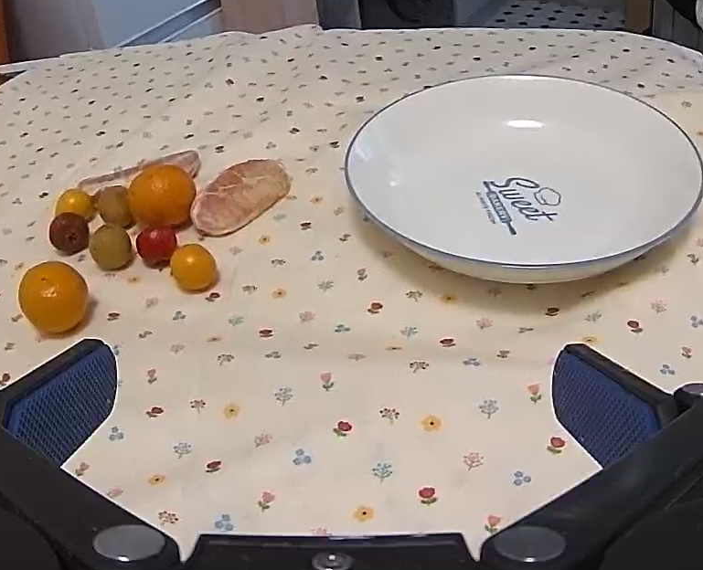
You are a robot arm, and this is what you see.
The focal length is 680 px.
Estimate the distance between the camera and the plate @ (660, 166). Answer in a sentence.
The estimated depth of the plate @ (660, 166) from the camera is 0.381 m.

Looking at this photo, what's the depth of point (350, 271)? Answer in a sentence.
The distance from the camera to point (350, 271) comes out to 0.375 m.

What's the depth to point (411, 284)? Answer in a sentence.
The distance from the camera to point (411, 284) comes out to 0.361 m.

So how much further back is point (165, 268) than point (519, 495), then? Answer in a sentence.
The distance from the camera to point (165, 268) exceeds that to point (519, 495) by 0.137 m.

